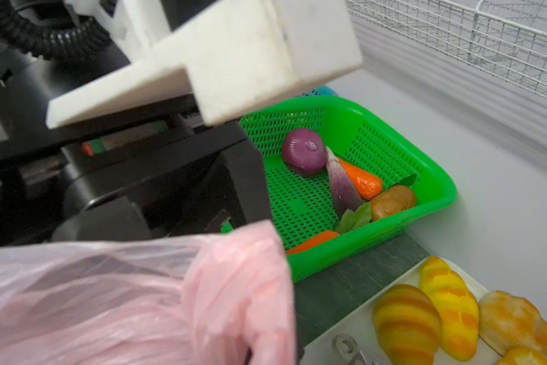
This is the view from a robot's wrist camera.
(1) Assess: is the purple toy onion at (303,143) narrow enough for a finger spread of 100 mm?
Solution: Yep
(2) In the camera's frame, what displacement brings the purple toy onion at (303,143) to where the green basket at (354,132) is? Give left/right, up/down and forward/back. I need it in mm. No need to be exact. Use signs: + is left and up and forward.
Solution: -96, 21, 69
